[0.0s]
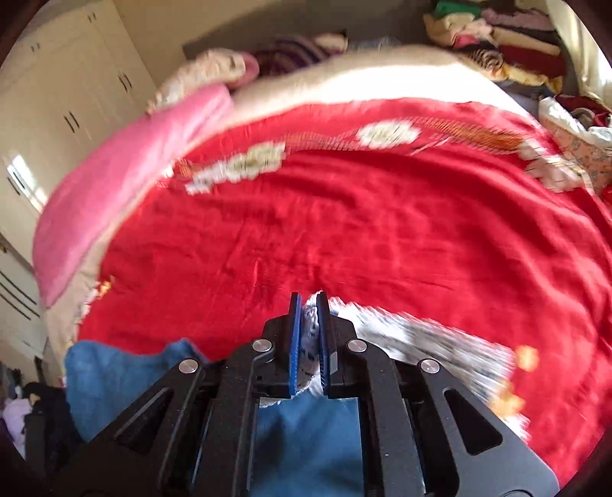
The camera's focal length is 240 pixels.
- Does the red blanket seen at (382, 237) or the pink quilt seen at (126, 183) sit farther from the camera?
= pink quilt
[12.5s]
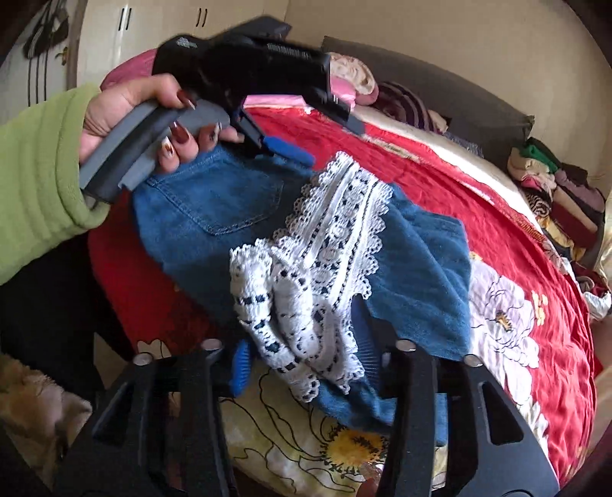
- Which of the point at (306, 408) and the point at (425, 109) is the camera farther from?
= point at (425, 109)
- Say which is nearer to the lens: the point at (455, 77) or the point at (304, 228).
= point at (304, 228)
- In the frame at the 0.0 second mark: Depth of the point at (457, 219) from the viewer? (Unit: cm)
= 19.7
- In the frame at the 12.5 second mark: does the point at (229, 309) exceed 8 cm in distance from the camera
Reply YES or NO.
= YES
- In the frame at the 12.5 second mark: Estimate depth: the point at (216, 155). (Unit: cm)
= 22.1
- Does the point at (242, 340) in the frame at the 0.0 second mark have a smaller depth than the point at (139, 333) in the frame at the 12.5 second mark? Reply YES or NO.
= NO
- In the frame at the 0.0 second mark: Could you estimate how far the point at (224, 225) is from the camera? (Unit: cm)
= 29.3
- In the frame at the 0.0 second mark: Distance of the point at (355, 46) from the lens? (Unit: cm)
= 116.8
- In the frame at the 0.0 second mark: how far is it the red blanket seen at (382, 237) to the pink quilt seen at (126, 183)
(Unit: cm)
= 74.8
